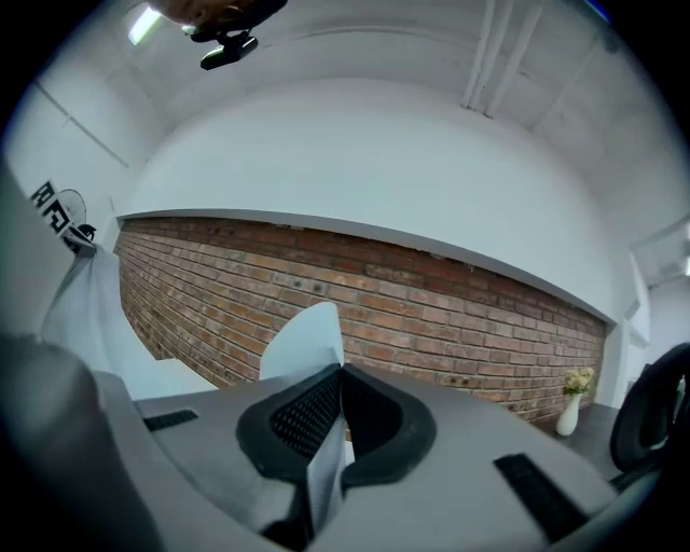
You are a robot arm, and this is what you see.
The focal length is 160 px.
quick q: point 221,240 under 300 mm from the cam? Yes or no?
no
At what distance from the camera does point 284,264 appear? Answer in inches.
Maybe 25.7 in.
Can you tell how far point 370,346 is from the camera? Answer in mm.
Point 370,346 sits about 554 mm away.
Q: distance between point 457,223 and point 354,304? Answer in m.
Estimated: 0.466 m.
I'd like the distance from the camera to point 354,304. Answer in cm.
Roughly 59.4 cm.
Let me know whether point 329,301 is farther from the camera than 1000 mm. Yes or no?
no
